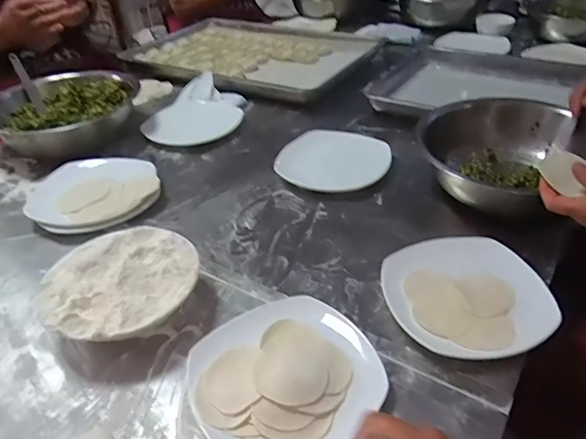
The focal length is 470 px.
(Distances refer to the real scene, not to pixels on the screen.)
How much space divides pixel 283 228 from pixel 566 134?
495mm

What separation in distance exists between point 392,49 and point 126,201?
3.142 ft

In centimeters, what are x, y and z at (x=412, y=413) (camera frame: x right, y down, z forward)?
(11.4, 18.5, 44.5)

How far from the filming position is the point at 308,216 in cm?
70.9

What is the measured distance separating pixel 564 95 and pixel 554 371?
68.2cm

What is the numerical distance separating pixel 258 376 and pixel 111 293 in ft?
0.627

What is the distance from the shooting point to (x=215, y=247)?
0.664 m

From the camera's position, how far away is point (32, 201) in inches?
27.88

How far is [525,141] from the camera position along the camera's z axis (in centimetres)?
78.7

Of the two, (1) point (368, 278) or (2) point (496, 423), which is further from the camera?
(1) point (368, 278)

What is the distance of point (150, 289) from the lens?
53.7cm

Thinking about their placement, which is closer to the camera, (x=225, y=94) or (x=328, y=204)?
(x=328, y=204)

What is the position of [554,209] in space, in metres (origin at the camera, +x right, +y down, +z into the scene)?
(0.302, -0.012, 0.534)

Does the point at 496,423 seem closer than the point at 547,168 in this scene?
Yes

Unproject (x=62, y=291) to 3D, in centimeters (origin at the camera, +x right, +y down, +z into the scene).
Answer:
(-25.1, 7.8, 52.8)

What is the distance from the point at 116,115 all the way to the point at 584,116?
2.640 ft

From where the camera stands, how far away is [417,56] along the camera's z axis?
117.3 cm

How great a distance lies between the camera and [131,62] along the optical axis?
1.235 meters

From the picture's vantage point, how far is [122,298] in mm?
517

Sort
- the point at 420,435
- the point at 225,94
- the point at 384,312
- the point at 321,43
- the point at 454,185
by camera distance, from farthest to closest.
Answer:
the point at 321,43
the point at 225,94
the point at 454,185
the point at 384,312
the point at 420,435

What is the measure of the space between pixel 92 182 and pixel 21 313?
0.773 feet

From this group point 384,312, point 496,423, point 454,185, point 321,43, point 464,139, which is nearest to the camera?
point 496,423

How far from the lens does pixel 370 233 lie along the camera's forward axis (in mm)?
671
